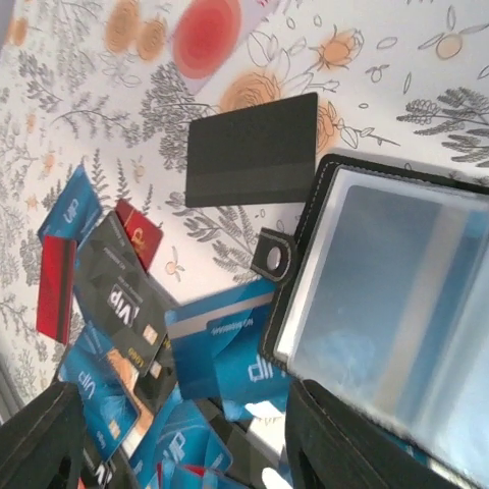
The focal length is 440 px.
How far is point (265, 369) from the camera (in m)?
0.222
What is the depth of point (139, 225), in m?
0.297
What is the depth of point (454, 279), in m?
0.160
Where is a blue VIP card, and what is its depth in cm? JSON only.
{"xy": [75, 213], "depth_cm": 35.2}
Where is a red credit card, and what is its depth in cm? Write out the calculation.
Position in the image: (57, 247)
Endpoints: (51, 337), (60, 239)
Span in pixels = sqrt((60 - 51)**2 + (337 - 239)**2) = 98 px
Actual span ~ 8.3 cm
Depth = focal length * actual span / span in pixels = 440 * 8.3 / 98 = 37.3 cm
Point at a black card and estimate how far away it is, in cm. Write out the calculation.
Position in the image: (253, 145)
Endpoints: (249, 108), (254, 203)
Span in pixels = sqrt((254 - 249)**2 + (203 - 108)**2) = 95 px
Actual span ~ 5.2 cm
Depth = focal length * actual span / span in pixels = 440 * 5.2 / 95 = 24.1 cm
